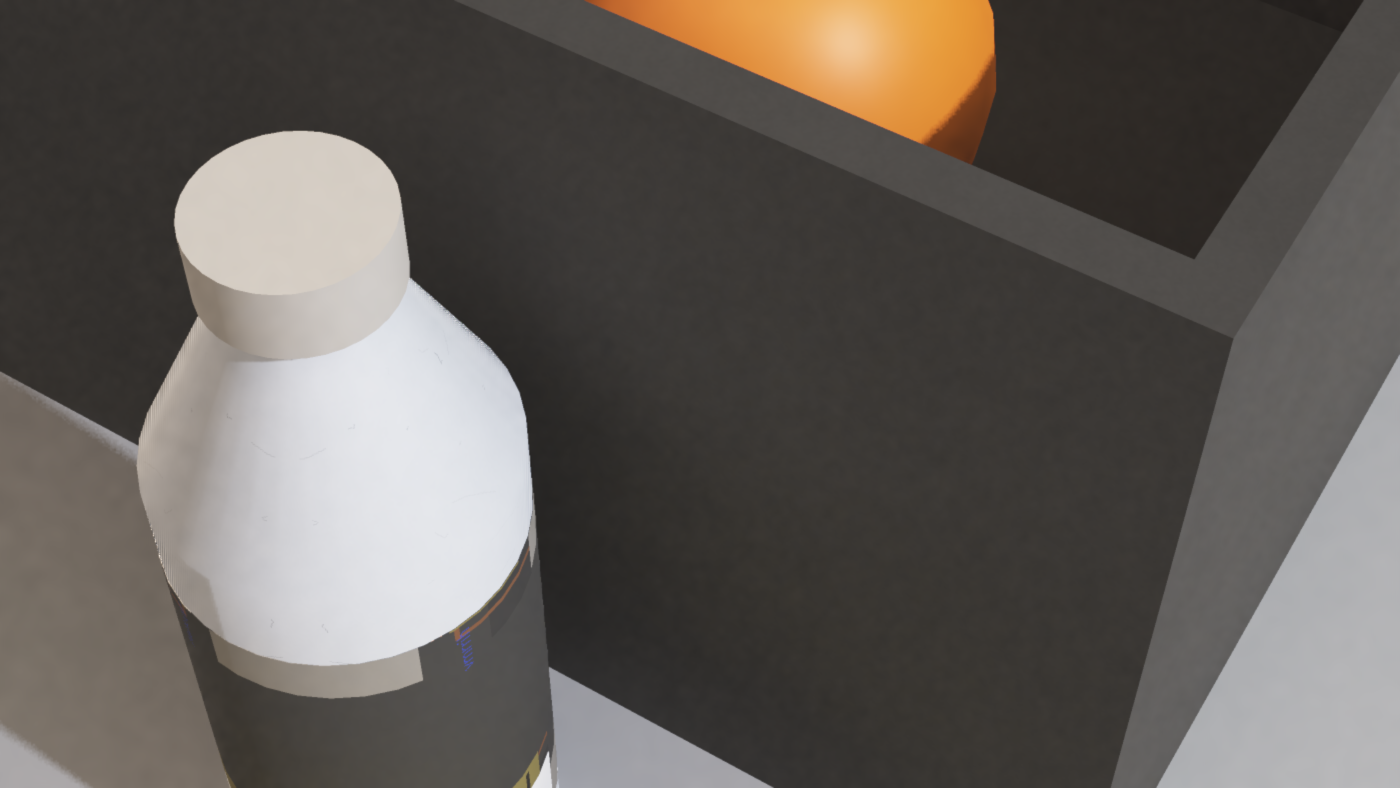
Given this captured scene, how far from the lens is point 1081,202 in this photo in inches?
21.28

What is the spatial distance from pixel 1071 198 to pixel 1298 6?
3.43 inches

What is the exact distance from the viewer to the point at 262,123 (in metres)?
0.386

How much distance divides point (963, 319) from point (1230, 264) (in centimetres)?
3.8

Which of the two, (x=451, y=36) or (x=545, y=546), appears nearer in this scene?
(x=451, y=36)

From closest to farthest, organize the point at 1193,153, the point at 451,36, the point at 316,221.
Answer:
the point at 316,221 < the point at 451,36 < the point at 1193,153

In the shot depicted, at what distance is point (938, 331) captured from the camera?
32.7cm

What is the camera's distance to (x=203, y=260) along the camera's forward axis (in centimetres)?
31.0

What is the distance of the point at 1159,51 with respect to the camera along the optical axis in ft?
1.877

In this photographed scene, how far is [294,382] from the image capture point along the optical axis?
12.69 inches

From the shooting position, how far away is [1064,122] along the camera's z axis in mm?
557

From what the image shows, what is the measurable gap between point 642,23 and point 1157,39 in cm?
22.4

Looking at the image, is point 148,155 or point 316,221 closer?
point 316,221

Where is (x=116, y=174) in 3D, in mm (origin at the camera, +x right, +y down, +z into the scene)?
(-104, -39, 424)

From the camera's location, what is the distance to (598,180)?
346 millimetres

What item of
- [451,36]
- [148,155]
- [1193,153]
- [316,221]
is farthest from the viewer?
[1193,153]

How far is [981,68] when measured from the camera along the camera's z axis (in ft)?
1.322

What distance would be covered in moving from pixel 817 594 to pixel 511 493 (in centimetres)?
6.7

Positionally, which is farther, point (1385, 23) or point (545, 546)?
point (545, 546)

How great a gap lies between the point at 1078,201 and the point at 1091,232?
23.7 cm

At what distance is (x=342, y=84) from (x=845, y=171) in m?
0.092

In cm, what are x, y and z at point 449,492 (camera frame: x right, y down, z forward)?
(-3.6, 1.4, 33.9)

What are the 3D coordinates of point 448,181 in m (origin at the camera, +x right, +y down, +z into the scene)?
(-0.039, -0.033, 0.368)
